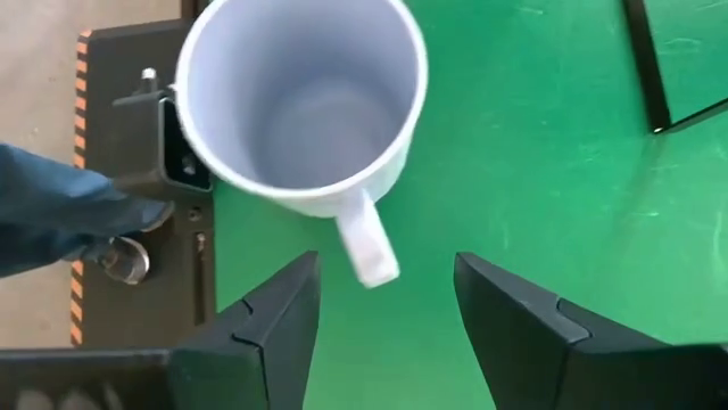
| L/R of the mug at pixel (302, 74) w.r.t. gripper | Left |
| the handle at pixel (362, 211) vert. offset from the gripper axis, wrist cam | Up 0.8 cm |
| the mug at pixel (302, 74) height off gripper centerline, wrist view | Up 5.2 cm |
